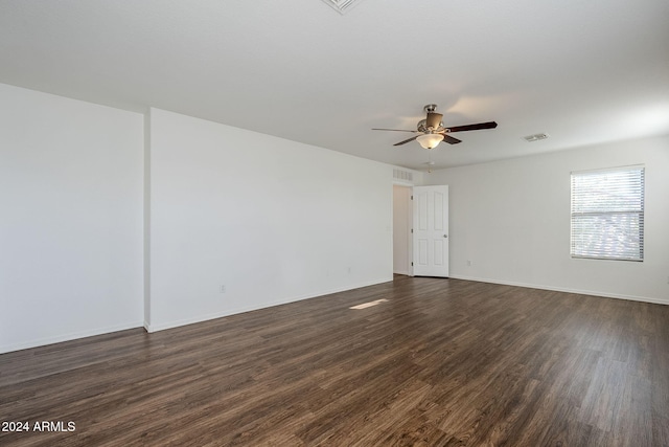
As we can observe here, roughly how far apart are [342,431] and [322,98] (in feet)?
9.99

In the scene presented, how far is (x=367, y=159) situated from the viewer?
6.14 m

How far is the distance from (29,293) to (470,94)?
5141 mm

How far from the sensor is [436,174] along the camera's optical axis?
24.1 ft

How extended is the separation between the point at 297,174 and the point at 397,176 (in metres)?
2.99

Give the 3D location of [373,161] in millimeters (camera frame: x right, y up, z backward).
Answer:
(867, 1364, -6293)

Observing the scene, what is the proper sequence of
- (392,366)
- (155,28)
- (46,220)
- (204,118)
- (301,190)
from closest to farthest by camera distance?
1. (155,28)
2. (392,366)
3. (46,220)
4. (204,118)
5. (301,190)

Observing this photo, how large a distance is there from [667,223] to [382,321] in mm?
4917

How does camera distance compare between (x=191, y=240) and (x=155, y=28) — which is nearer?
(x=155, y=28)

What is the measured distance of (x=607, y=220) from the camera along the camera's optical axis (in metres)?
5.11

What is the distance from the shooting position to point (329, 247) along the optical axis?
5445 millimetres

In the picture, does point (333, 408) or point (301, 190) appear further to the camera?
point (301, 190)

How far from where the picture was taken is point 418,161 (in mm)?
6293

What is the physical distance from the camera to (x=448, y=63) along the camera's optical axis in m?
2.44

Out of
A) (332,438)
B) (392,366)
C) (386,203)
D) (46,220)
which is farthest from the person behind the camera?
(386,203)

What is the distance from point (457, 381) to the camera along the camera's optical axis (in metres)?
2.38

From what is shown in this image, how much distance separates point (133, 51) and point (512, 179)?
665 cm

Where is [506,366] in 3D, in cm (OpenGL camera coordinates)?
(159, -132, -262)

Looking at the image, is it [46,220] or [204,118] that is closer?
[46,220]

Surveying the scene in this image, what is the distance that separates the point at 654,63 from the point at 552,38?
1182mm

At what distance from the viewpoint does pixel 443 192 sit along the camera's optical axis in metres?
7.02

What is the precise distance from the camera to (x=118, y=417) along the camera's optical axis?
1938mm

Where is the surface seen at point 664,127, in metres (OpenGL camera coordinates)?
(4.81, 1.40, -4.15)
